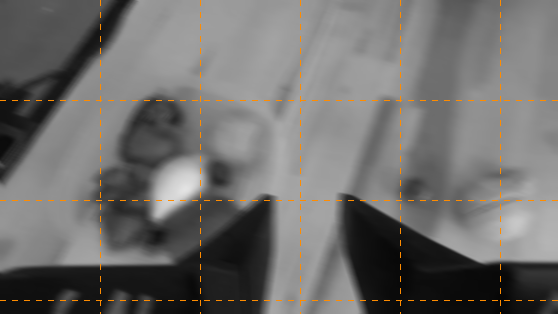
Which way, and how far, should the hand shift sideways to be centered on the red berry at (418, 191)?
11.0 cm to the right
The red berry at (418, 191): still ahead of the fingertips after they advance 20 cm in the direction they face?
no
